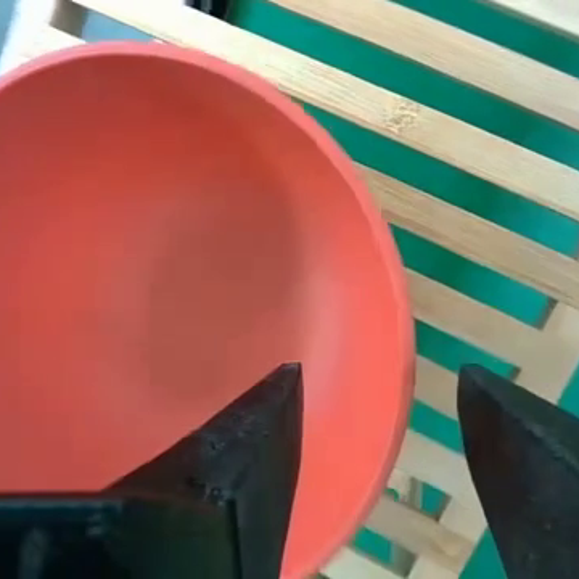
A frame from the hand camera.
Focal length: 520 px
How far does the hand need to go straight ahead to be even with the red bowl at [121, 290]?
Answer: That'd be 7.1 cm.
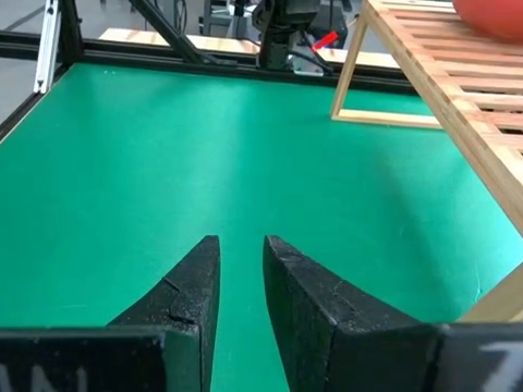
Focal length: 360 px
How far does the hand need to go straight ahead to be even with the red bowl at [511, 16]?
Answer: That'd be 26.1 cm.
